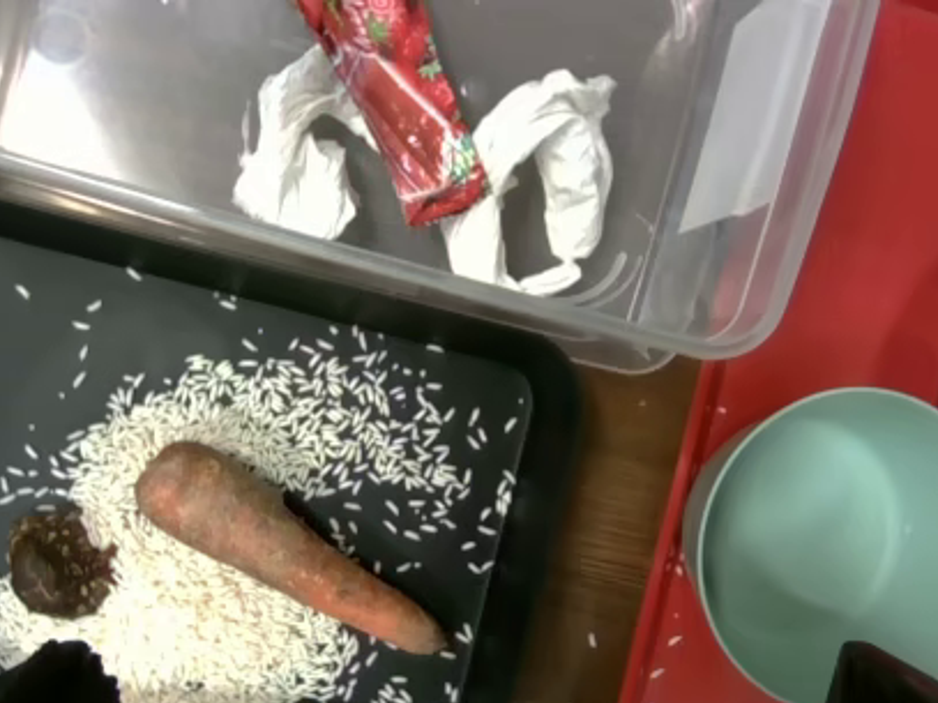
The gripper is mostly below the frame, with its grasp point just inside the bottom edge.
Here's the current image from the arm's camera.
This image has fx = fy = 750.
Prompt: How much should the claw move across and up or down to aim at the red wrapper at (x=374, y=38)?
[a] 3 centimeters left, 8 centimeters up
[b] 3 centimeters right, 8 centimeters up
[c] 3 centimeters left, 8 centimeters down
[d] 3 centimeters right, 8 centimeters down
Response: a

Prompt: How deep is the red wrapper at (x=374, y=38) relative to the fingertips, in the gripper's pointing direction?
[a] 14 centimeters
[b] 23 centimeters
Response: b

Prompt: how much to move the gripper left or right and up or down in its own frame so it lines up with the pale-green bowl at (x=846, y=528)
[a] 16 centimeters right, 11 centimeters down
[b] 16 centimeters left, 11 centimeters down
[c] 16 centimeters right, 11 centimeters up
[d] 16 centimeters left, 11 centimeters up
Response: a

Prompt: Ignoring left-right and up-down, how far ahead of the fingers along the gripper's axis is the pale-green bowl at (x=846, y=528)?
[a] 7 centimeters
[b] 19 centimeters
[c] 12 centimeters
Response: b

